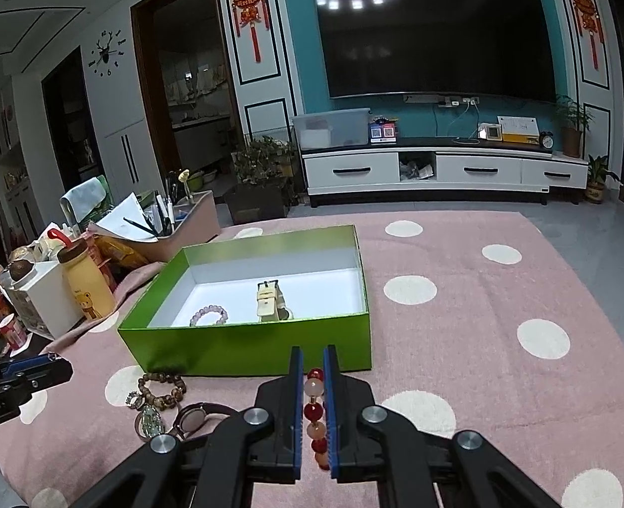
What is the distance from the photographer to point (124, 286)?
1.678 ft

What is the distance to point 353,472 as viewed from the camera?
0.186 ft

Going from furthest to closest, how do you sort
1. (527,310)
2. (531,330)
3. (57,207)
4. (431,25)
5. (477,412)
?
(57,207)
(431,25)
(527,310)
(531,330)
(477,412)

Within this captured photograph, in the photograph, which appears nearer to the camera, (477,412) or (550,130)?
(477,412)

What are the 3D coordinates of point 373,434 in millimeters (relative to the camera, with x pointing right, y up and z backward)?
(15, -44, -65)

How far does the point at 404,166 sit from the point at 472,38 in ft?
3.551

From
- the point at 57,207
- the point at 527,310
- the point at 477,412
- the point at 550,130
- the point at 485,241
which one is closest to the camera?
the point at 477,412

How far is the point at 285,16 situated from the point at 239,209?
1.447 metres

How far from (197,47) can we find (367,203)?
11.347ft

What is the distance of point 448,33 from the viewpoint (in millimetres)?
1511

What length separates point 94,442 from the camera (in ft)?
0.743

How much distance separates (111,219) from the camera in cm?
60.4

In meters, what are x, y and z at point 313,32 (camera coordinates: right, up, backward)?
(0.008, 1.549, -1.752)

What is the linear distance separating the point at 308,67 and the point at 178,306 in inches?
79.93

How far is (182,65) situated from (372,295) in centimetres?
453.1

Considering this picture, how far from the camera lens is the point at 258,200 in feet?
6.278

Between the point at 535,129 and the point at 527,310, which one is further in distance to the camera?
the point at 535,129

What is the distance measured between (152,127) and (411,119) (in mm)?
2153

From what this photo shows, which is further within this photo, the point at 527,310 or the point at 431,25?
the point at 431,25

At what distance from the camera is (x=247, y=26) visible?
1.780 metres

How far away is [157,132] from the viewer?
7.826 feet

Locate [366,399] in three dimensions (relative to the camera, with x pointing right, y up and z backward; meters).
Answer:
(0.016, -0.042, -0.082)

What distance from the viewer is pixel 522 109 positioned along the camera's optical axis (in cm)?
164.9
